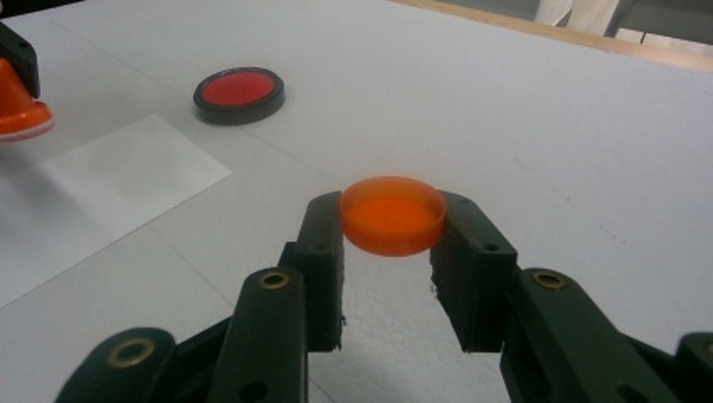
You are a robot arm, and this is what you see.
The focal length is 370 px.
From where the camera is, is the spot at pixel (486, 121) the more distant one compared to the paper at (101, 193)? Yep.
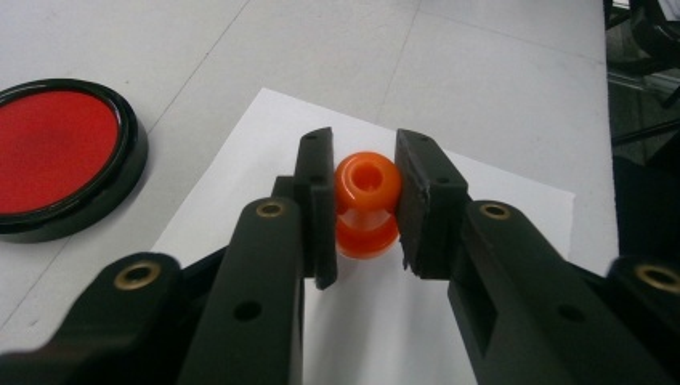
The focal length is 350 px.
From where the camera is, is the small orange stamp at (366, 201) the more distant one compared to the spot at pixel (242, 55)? Nope.
